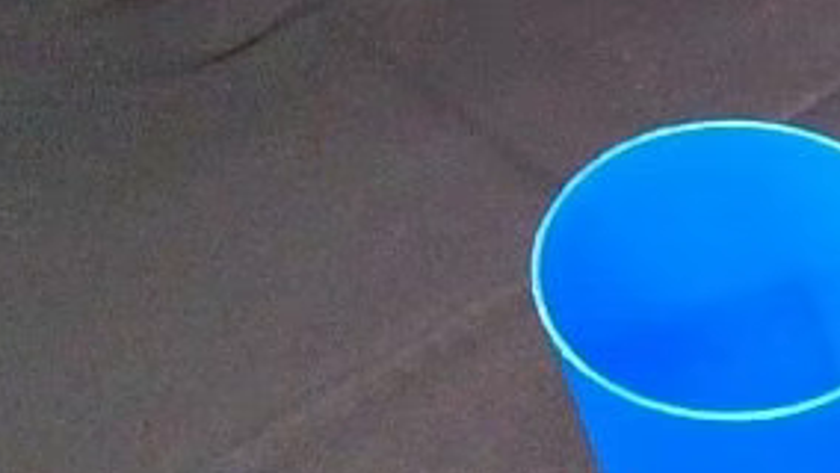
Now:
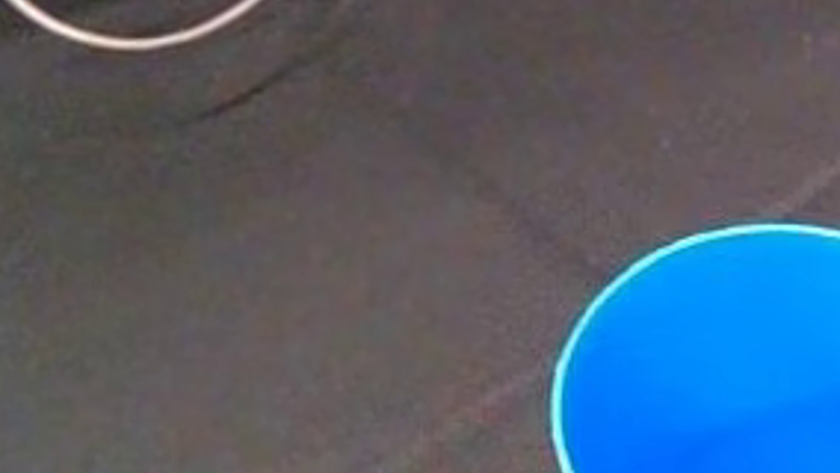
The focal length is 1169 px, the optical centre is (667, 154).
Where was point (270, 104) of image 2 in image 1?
[268, 53]
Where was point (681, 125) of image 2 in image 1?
[654, 70]
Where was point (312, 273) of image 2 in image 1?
[310, 201]
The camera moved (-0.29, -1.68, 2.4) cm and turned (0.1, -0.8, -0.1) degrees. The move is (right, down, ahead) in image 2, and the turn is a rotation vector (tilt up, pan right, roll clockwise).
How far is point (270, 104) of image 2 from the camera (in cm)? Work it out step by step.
Same point in image 1: (268, 53)
Lens distortion: small
Without the rotation = (268, 53) rotated by (-0.1, 0.8, 0.1) degrees = (286, 55)
Parallax in y = 55 - 104 = -49 px
Pixels from centre = 55 - 154 = -99 px
Depth = (focal length * move down - pixels from centre * move ahead) / parallax = (1169 * (-1.68) - (-99) * 2.4) / (-49) = (-1963.92 - (-237.6)) / (-49) = -1726.32 / (-49) = 35.2 cm
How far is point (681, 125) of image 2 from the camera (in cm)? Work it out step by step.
Same point in image 1: (654, 70)
Lens distortion: small
Without the rotation = (654, 70) rotated by (-0.1, 0.8, 0.1) degrees = (670, 72)
Parallax in y = 72 - 125 = -53 px
Pixels from centre = 72 - 154 = -82 px
Depth = (focal length * move down - pixels from centre * move ahead) / parallax = (1169 * (-1.68) - (-82) * 2.4) / (-53) = (-1963.92 - (-196.8)) / (-53) = -1767.12 / (-53) = 33.3 cm
